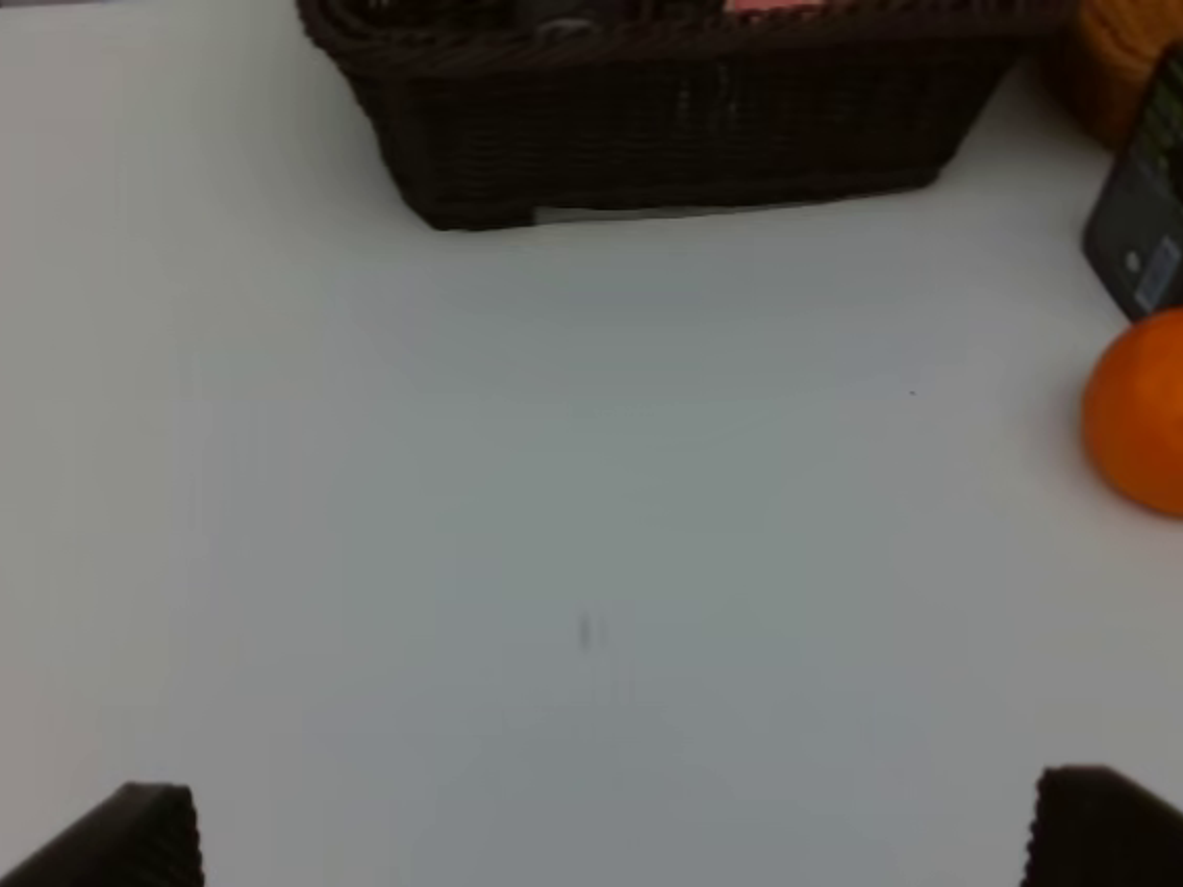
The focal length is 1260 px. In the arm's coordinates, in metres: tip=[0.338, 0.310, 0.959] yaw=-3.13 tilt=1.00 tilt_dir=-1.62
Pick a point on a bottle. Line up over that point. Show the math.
Bottle: at (1159, 240)
Spot straight below the gripper: below the image
Offset right in the image ≈ 0.241 m
Offset up in the image ≈ 0.314 m
Image right, in the arm's axes = (cos(yaw), sin(yaw)) = (cos(-3.13), sin(-3.13)) = (-1.000, -0.012)
Image up, in the arm's axes = (-sin(yaw), cos(yaw)) = (0.012, -1.000)
Move = offset right × image right + offset up × image up = 0.241 × (-1.000, -0.012) + 0.314 × (0.012, -1.000) = (-0.237, -0.317) m
Target = tip + move = (0.338, 0.310) + (-0.237, -0.317) = (0.101, -0.007) m
Distance to move = √((-0.237)² + (-0.317)²) = 0.396 m
Already lined up (within 0.02 m)? 0.396 ≥ 0.02, so no
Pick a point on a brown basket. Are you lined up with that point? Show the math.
Brown basket: at (844, 98)
Spot straight below the gripper: below the image
Offset right in the image ≈ 0.122 m
Offset up in the image ≈ 0.373 m
Image right, in the arm's axes = (cos(yaw), sin(yaw)) = (cos(-3.13), sin(-3.13)) = (-1.000, -0.012)
Image up, in the arm's axes = (-sin(yaw), cos(yaw)) = (0.012, -1.000)
Move = offset right × image right + offset up × image up = 0.122 × (-1.000, -0.012) + 0.373 × (0.012, -1.000) = (-0.118, -0.374) m
Target = tip + move = (0.338, 0.310) + (-0.118, -0.374) = (0.220, -0.064) m
Distance to move = √((-0.118)² + (-0.374)²) = 0.392 m
Lined up (within 0.02 m)? 0.392 ≥ 0.02, so no
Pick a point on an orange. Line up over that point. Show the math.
Orange: at (1159, 400)
Spot straight below the gripper: below the image
Offset right in the image ≈ 0.219 m
Offset up in the image ≈ 0.233 m
Image right, in the arm's axes = (cos(yaw), sin(yaw)) = (cos(-3.13), sin(-3.13)) = (-1.000, -0.012)
Image up, in the arm's axes = (-sin(yaw), cos(yaw)) = (0.012, -1.000)
Move = offset right × image right + offset up × image up = 0.219 × (-1.000, -0.012) + 0.233 × (0.012, -1.000) = (-0.216, -0.236) m
Target = tip + move = (0.338, 0.310) + (-0.216, -0.236) = (0.122, 0.074) m
Distance to move = √((-0.216)² + (-0.236)²) = 0.320 m
Already lined up (within 0.02 m)? 0.320 ≥ 0.02, so no
